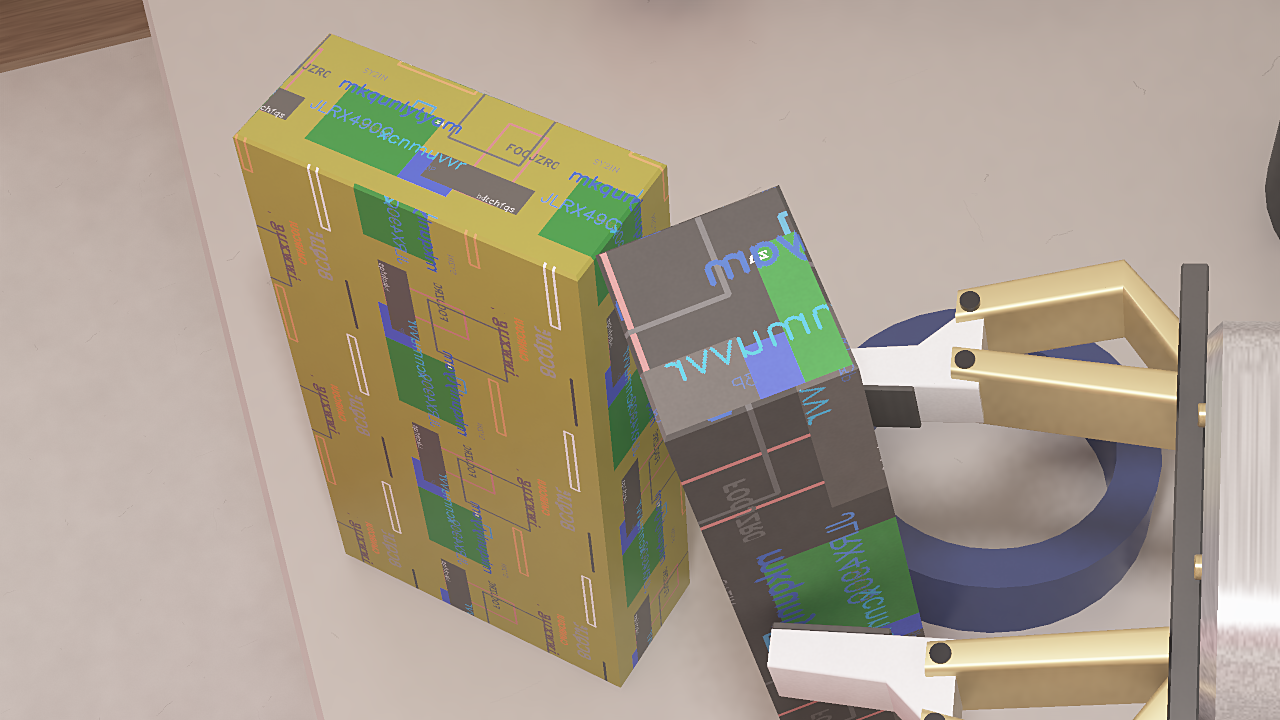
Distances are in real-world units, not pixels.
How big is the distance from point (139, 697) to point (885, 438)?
105.2cm

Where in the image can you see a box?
[766,426]

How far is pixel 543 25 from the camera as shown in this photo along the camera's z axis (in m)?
0.811

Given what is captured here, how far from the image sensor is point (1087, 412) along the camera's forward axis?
0.483 metres

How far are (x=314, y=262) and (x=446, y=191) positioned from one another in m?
0.054

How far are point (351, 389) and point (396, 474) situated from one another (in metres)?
0.034

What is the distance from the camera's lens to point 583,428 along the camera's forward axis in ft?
1.783

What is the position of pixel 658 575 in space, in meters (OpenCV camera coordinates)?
(0.005, 0.061, 0.629)

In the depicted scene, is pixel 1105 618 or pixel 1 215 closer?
pixel 1105 618

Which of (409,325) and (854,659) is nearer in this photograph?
(854,659)

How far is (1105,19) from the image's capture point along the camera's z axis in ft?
2.622

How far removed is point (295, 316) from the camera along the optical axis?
0.579m

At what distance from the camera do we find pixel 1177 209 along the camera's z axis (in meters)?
0.742

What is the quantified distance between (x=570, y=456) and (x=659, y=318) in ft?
0.486

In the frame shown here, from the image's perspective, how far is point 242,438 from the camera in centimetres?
176.2

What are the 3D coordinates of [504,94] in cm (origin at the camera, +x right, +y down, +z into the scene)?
(-4.8, -9.4, 79.0)

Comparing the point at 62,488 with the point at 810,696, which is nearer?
the point at 810,696

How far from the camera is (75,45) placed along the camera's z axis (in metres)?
2.037
